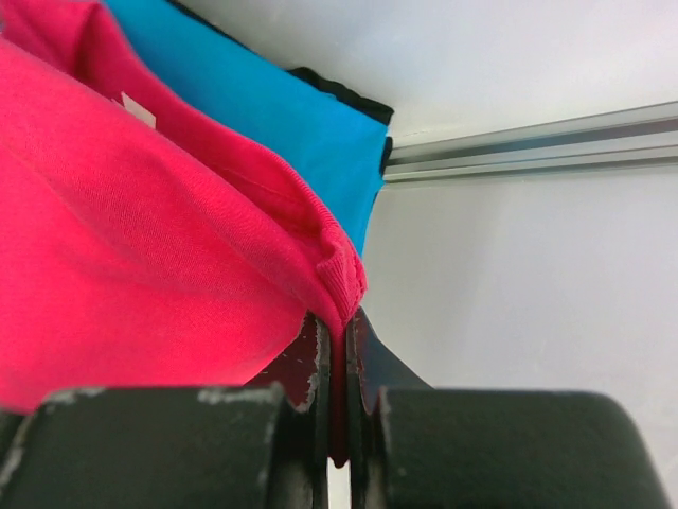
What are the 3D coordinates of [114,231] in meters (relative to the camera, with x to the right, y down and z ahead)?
(-0.076, -0.009, 0.136)

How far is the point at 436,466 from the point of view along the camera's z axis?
0.030m

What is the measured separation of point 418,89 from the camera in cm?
31.0

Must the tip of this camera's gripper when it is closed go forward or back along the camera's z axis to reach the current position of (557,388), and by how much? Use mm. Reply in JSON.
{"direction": "forward", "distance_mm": 108}

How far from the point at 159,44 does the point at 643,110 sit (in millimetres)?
288

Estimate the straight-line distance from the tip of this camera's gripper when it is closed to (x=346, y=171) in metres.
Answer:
0.181

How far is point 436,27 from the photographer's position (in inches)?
9.48

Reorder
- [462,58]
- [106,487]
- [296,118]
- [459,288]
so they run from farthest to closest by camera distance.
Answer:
[459,288]
[296,118]
[462,58]
[106,487]

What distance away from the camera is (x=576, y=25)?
207 mm

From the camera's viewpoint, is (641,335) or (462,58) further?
(462,58)

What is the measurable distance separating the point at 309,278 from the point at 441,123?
0.893 ft

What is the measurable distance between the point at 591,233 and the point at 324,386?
0.255 m

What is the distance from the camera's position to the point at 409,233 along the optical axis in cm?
39.9

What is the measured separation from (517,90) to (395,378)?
25.7cm

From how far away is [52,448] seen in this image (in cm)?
3.1

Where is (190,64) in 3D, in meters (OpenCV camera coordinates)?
(-0.090, -0.115, 0.242)

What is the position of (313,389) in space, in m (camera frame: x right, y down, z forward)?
(-0.005, 0.024, 0.075)

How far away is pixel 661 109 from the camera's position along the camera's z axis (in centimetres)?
24.1

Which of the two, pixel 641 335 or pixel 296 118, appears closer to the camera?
pixel 641 335

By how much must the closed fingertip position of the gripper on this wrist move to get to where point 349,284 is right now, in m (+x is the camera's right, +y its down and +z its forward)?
(0.003, -0.012, -0.026)

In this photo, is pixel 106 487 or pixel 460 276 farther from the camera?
pixel 460 276

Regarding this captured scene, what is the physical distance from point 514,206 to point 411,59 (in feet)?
0.439

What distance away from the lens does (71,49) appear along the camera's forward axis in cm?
19.5

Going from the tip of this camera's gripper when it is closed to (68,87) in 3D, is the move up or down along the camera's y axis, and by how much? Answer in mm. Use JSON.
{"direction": "up", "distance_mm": 75}

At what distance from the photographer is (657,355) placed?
0.223m

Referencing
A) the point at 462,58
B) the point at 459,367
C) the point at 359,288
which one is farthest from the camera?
the point at 459,367

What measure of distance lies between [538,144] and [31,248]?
1.015 ft
